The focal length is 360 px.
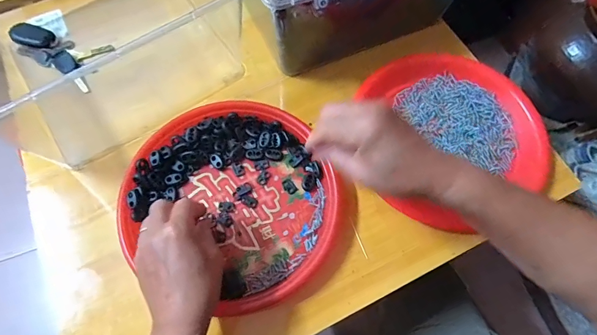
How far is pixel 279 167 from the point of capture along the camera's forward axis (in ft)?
1.41

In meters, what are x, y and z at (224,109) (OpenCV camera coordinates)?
(-0.091, -0.071, 0.441)

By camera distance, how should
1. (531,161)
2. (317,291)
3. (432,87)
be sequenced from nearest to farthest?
1. (317,291)
2. (531,161)
3. (432,87)

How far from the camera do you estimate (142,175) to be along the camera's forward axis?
1.321 ft

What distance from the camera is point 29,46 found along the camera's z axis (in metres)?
0.51

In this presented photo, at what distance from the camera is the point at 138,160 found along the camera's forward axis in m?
0.41

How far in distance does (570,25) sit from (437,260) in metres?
0.77

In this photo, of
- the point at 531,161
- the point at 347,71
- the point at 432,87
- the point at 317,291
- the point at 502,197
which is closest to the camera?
the point at 502,197

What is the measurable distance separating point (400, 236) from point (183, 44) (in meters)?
0.41

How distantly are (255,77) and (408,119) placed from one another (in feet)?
0.70

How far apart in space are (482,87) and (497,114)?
0.135ft

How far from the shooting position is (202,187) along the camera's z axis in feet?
1.38

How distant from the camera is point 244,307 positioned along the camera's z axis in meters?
0.36

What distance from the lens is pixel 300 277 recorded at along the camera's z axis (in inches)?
14.88

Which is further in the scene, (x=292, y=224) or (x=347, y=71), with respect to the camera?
(x=347, y=71)

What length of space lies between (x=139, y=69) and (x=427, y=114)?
41.2cm

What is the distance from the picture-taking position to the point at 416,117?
45.6 cm

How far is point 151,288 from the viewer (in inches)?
11.79

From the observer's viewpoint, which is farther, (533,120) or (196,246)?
(533,120)

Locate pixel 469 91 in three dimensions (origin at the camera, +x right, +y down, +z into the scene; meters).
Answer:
(0.224, -0.100, 0.470)

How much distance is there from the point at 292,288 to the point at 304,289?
0.01 meters

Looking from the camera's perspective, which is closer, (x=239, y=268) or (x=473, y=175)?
(x=473, y=175)

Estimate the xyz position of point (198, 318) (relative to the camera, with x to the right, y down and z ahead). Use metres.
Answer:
(-0.081, 0.122, 0.289)
